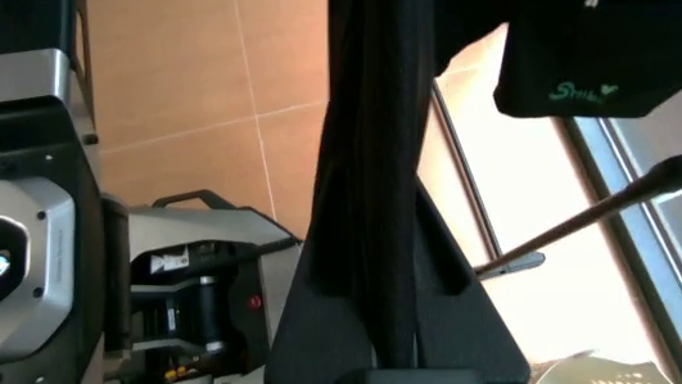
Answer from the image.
How far is the surface at (x=141, y=190) to the surface at (x=167, y=256)? Roughly is fine.

Approx. 0.4 m.

How far is the surface at (x=203, y=183) to the surface at (x=487, y=135)? Roughly is fine.

Approx. 0.9 m.

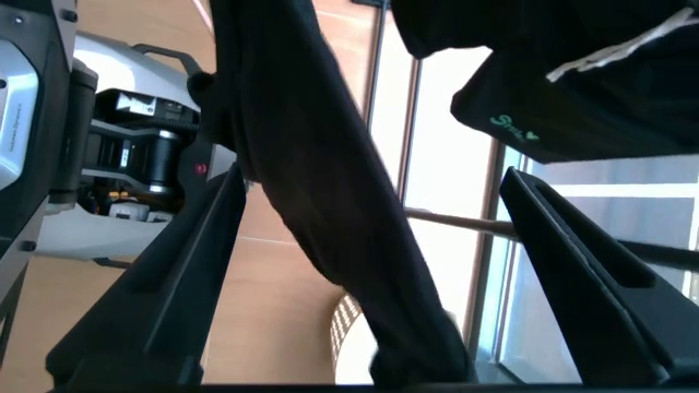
How far is the surface at (x=80, y=128) to the surface at (x=19, y=328)? Roughly is fine.

Approx. 1.1 m.

How far is the surface at (x=442, y=200) to the surface at (x=484, y=80)? Roughly is fine.

Approx. 0.8 m.

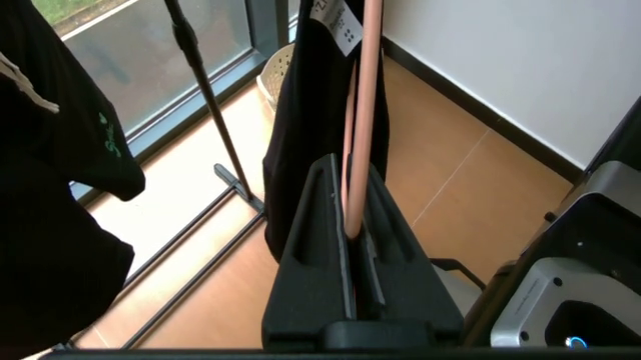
How far is the surface at (x=425, y=190) to the surface at (x=121, y=37)? Roughly is fine.

Approx. 1.2 m.

How far is the surface at (x=224, y=166) to the surface at (x=45, y=321)? Roughly is fine.

Approx. 1.0 m.

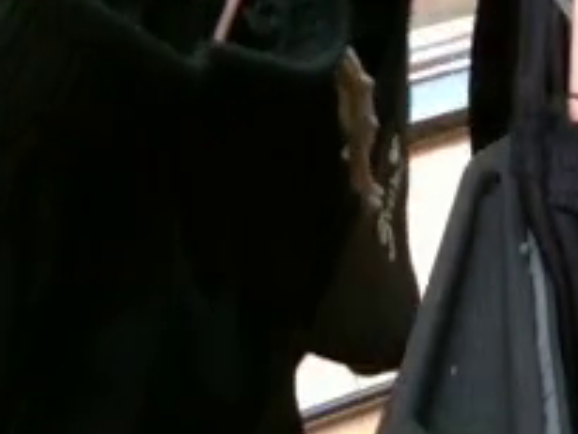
How far is the surface at (x=128, y=35) to the surface at (x=370, y=274)? Roughly is fine.

Approx. 0.4 m.

How far is the surface at (x=325, y=404) to the surface at (x=46, y=114)? Roughly is fine.

Approx. 1.1 m.

